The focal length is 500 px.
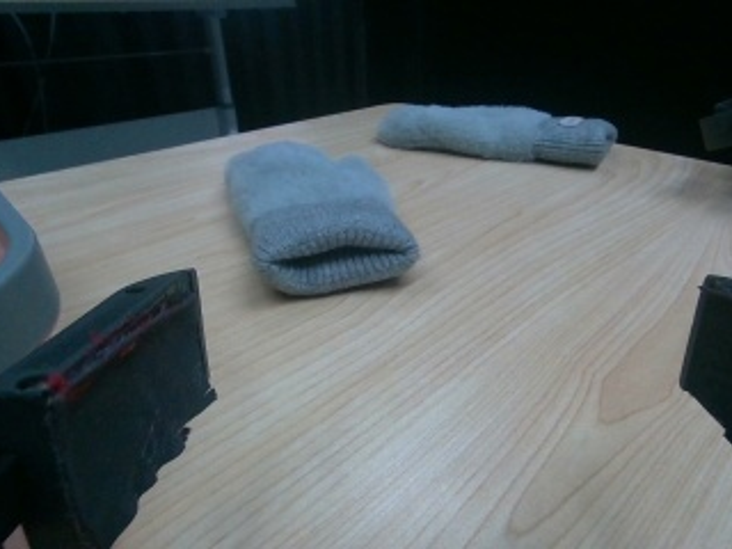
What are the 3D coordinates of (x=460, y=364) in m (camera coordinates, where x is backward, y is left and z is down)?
(-0.203, -0.039, 0.037)

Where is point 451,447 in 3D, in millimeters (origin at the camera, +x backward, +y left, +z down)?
(-165, -29, 58)

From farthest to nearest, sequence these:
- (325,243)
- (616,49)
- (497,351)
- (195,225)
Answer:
(616,49), (195,225), (325,243), (497,351)

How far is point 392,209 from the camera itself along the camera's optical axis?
0.284 m

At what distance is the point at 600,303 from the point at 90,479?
231 millimetres

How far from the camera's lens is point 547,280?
261 mm

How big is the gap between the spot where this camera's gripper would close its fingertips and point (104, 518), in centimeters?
7.3

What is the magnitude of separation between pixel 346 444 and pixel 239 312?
101 mm

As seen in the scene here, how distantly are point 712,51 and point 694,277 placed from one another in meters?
0.393

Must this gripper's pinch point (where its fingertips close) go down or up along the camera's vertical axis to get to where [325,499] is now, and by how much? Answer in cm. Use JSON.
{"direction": "down", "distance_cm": 6.1}

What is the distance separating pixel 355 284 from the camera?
25.5cm

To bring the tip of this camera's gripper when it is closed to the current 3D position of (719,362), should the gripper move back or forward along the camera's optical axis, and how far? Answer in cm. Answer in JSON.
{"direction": "back", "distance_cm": 3.2}

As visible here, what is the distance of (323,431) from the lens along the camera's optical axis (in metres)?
0.175

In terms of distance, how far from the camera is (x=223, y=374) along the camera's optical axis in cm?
20.5

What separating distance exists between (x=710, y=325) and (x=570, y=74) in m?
0.675

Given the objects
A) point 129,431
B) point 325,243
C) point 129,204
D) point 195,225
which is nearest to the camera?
point 129,431

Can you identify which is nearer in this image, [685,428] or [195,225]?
[685,428]

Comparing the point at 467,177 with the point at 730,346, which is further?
the point at 467,177

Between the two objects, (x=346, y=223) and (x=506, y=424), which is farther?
(x=346, y=223)

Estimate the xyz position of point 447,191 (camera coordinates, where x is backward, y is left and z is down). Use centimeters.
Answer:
(-38.3, -6.3, -6.5)

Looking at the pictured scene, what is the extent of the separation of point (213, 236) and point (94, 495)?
10.71 inches

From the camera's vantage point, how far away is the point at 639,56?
570 millimetres

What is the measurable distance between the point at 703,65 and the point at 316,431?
1.914 feet

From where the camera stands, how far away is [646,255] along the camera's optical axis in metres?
0.280

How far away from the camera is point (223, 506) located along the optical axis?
0.495 feet

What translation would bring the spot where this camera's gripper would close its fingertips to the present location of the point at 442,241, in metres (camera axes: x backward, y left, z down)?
(-0.193, -0.031, -0.028)

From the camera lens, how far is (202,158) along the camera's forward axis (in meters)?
0.479
